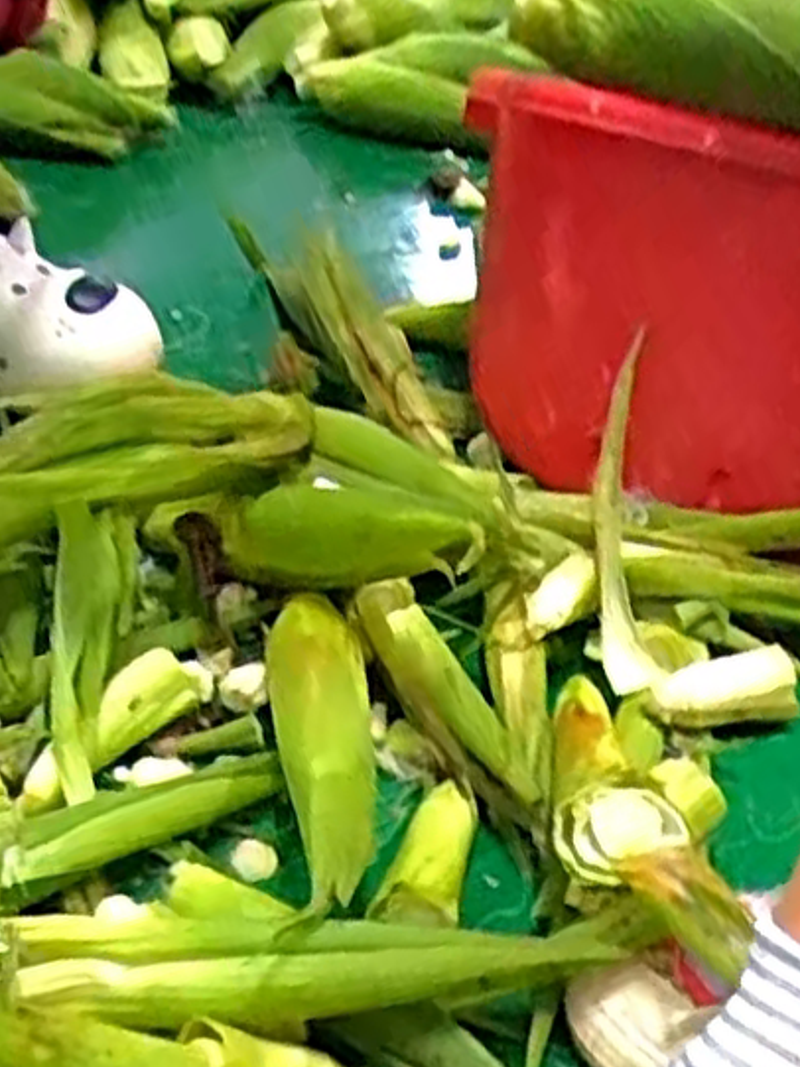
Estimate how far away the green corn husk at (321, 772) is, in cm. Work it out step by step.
Endpoints: (294, 595), (346, 906)
Physical size ≈ 14.6 cm
Size in the image = √((346 - 294)² + (906 - 595)²) = 315 px
Focal length ≈ 1230 px
Distance = focal length · physical size / size in the image = 1230 · 14.6 / 315 = 57.0 cm
